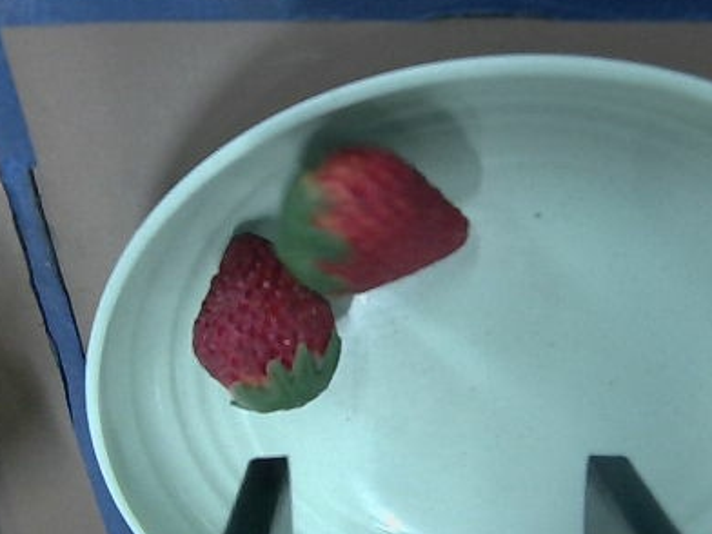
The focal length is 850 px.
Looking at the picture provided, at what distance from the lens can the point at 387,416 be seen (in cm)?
21.7

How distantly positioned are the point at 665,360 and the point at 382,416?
7.1cm

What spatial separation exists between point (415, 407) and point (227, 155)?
88 millimetres

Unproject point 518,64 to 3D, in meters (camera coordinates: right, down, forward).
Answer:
(0.027, -0.034, 0.142)

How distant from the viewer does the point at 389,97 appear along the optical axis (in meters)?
0.154

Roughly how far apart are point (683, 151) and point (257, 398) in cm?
10.0

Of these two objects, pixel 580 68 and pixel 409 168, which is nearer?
pixel 580 68

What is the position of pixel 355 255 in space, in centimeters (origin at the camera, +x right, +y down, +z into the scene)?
(0.0, -0.2, 16.8)

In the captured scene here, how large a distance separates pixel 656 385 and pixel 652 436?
1.7 centimetres

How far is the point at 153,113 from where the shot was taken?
183 mm

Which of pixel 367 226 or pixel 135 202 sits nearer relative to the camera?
pixel 367 226

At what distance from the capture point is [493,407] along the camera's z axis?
212mm

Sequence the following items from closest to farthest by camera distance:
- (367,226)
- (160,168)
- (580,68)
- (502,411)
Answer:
(580,68), (367,226), (160,168), (502,411)

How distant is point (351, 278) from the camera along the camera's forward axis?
174mm

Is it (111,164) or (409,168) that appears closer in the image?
(409,168)

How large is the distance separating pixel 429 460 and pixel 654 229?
8.7 centimetres

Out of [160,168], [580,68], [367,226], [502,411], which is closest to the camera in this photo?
[580,68]

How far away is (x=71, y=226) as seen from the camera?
20.2 centimetres

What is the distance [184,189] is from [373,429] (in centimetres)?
8.8

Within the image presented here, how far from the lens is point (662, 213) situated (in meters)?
0.174

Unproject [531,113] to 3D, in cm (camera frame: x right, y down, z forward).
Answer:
(3.3, -2.9, 15.9)

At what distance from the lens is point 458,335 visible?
0.200m

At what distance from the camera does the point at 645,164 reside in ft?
0.542
